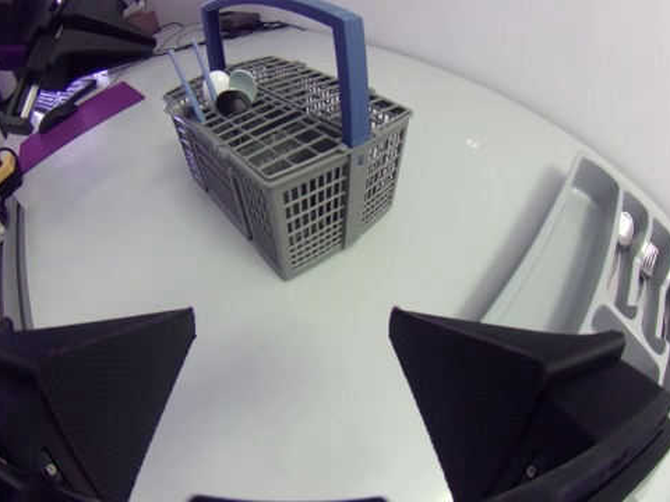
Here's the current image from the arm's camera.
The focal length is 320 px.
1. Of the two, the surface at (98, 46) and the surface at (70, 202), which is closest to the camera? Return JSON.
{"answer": "surface at (98, 46)"}
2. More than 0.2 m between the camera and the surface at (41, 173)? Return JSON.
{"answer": true}
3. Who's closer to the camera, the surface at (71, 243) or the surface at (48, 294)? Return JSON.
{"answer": "surface at (48, 294)"}
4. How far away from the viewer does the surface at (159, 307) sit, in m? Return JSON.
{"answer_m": 0.259}
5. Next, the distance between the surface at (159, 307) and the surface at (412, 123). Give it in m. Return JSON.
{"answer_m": 0.426}
